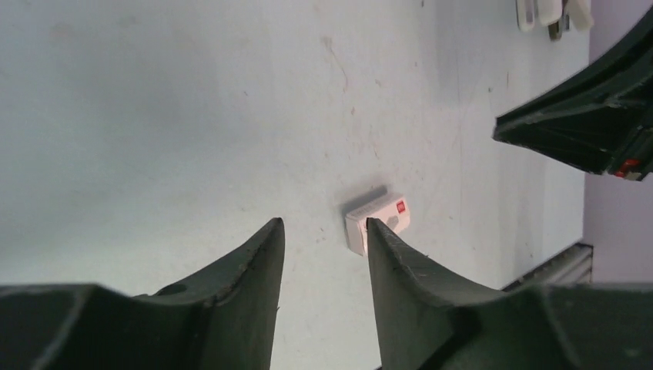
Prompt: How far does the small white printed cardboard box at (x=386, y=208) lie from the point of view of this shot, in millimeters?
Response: 254 millimeters.

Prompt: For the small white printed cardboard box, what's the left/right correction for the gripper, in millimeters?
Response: Right by 47 millimeters.

